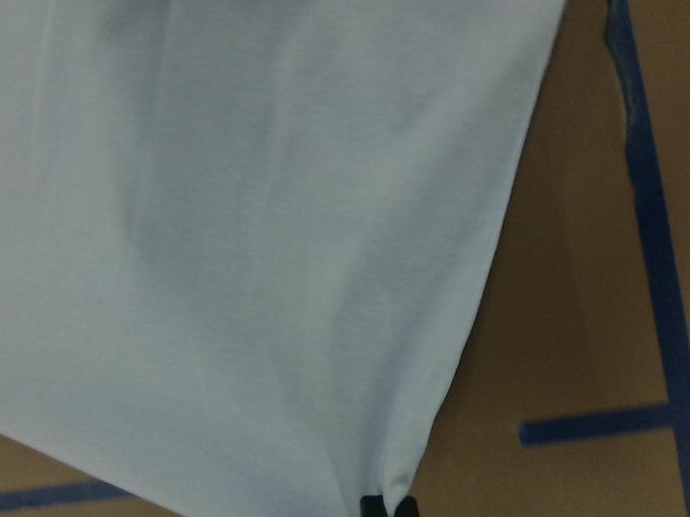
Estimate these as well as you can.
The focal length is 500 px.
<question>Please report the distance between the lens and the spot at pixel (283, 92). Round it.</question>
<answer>Maybe 0.19 meters.</answer>
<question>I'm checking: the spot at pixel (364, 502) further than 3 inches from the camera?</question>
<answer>yes</answer>
